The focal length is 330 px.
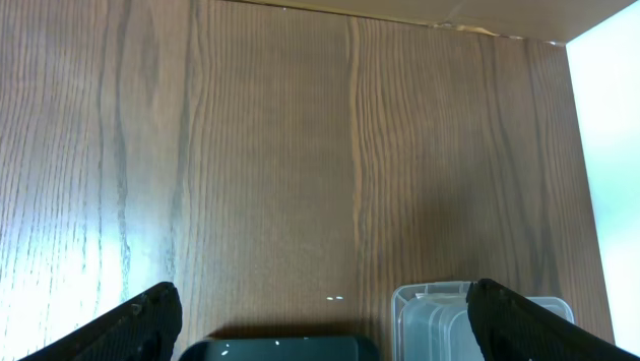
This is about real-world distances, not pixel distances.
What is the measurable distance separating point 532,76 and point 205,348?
0.554 m

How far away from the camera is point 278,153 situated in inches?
14.85

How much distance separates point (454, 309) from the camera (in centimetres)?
28.0

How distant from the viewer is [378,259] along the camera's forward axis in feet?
1.246

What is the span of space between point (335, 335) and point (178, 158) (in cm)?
25.4

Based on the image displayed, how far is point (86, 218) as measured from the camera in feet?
1.061

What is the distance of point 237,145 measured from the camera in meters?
0.368

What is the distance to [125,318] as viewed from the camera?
71mm

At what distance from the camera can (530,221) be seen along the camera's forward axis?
0.433 meters

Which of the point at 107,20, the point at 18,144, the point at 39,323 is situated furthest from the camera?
the point at 107,20

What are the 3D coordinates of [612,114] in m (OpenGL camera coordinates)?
(0.391, 0.088, -0.434)

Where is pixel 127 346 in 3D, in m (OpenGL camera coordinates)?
(-0.042, -0.036, -0.071)

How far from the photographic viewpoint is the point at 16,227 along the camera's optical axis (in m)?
0.310

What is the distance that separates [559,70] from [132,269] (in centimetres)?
62.8

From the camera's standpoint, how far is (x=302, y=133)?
1.271 feet

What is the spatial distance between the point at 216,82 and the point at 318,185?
16.5 cm

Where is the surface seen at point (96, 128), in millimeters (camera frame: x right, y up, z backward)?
(-232, 54, -340)

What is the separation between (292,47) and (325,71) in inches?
1.98

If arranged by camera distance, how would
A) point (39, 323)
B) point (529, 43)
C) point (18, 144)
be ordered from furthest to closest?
point (529, 43), point (18, 144), point (39, 323)

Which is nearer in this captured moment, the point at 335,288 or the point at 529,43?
the point at 335,288

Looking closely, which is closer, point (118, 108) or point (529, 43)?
point (118, 108)

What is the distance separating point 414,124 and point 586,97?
272 millimetres
